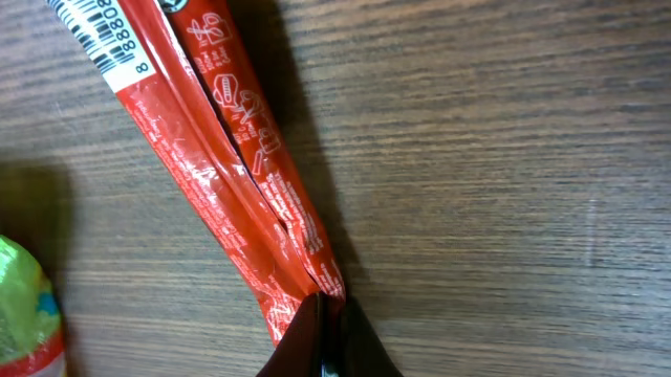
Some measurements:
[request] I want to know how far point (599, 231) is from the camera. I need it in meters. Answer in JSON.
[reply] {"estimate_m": 0.074}
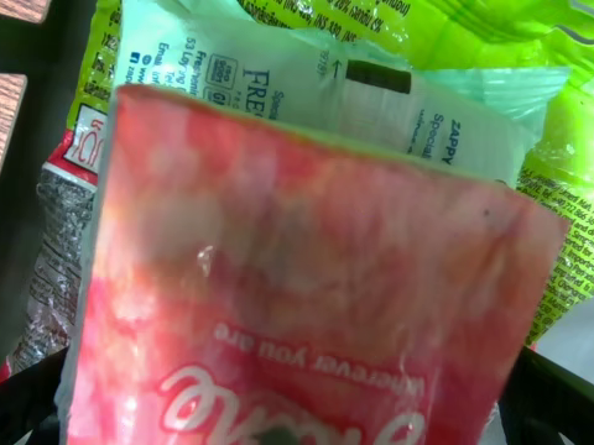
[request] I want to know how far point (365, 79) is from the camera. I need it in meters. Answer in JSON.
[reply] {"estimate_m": 0.074}
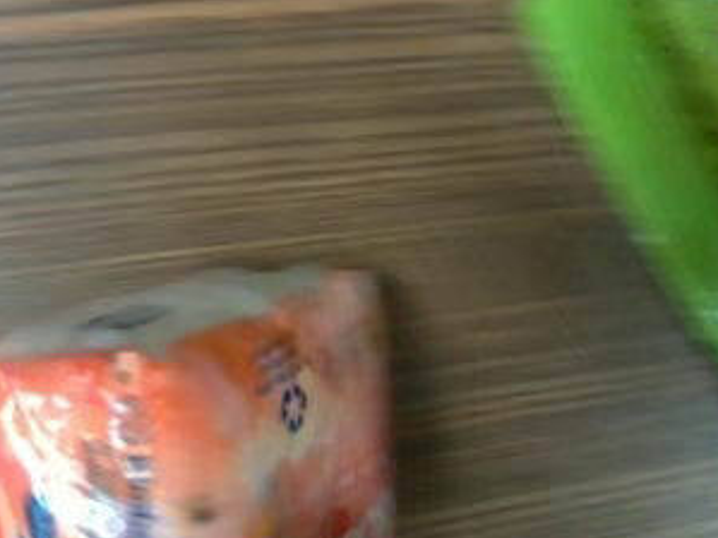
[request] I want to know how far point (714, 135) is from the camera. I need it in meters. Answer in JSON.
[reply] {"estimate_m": 0.116}
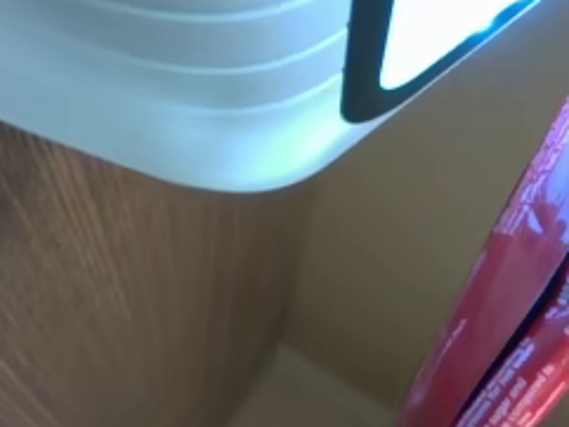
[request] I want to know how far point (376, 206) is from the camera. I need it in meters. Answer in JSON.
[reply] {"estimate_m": 0.529}
